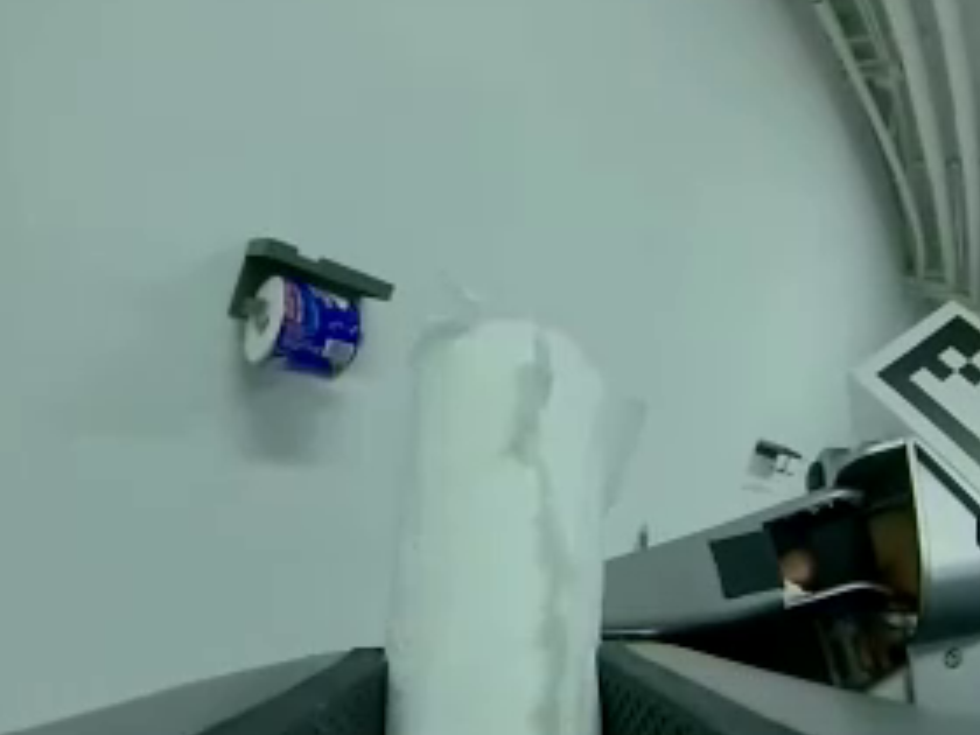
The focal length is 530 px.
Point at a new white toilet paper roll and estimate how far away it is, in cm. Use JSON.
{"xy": [488, 614], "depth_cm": 9.1}
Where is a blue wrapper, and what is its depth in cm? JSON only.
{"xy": [302, 323], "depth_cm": 55.1}
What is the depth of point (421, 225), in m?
0.75
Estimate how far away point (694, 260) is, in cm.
122.4
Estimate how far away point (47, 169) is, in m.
0.45
